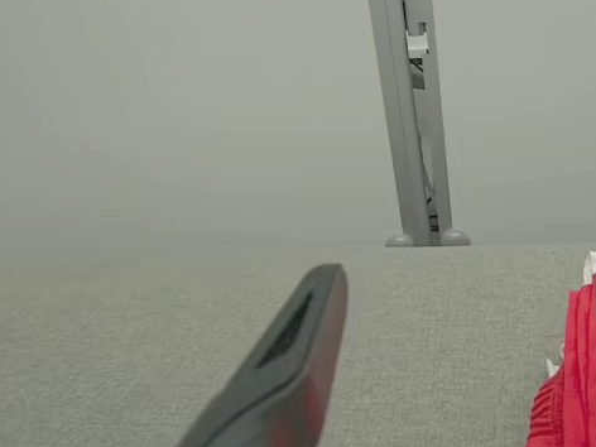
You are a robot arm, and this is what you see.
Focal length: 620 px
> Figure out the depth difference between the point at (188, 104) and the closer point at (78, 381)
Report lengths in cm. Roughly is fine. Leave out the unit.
40
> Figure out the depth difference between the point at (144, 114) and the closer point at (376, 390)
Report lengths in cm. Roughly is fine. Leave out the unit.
49
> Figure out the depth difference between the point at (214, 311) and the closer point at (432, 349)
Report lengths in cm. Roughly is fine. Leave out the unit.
10
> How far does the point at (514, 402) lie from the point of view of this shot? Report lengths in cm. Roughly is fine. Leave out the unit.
31
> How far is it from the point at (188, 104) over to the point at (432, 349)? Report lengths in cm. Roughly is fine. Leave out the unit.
54
